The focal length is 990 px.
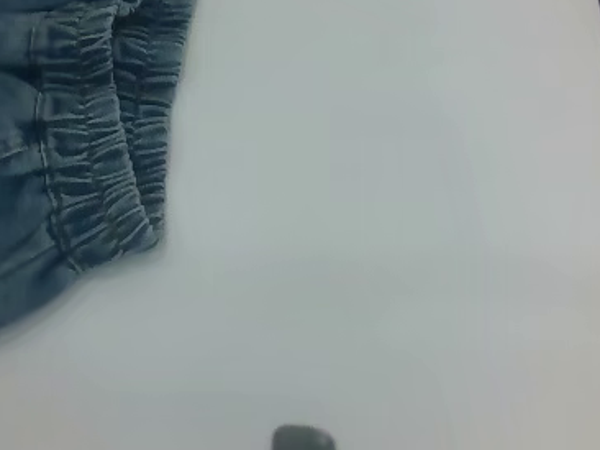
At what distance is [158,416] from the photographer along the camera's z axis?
41.6 centimetres

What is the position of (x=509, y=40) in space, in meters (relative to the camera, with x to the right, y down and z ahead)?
(0.109, -0.097, 0.538)

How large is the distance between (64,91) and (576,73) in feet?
0.85

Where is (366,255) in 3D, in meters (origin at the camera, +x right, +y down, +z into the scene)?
(0.030, 0.014, 0.464)

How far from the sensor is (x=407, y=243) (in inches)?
18.42

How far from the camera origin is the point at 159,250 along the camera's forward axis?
0.46 m

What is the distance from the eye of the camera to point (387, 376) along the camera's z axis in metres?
0.43

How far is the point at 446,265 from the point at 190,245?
11.7 centimetres

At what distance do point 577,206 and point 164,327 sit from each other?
202 millimetres

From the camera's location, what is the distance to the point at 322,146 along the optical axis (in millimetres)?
496

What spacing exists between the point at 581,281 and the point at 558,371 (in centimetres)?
4.7

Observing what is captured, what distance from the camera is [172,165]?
0.49 meters

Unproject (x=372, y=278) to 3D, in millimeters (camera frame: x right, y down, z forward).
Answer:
(33, 24, 457)

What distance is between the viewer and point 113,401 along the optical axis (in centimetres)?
41.8

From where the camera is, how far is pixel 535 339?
17.52 inches

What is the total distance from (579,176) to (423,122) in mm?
78

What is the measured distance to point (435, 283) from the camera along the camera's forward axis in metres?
0.46

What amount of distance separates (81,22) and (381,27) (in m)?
0.16
